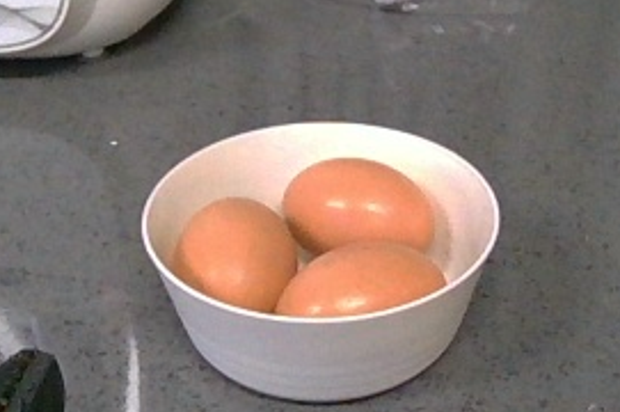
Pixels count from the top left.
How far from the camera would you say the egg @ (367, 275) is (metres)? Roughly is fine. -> 0.28 m.
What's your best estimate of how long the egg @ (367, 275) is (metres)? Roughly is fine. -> 0.05 m.
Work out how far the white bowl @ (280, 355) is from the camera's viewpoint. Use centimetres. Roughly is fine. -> 27 cm.
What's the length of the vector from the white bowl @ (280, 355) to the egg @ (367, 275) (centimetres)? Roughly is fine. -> 4 cm.
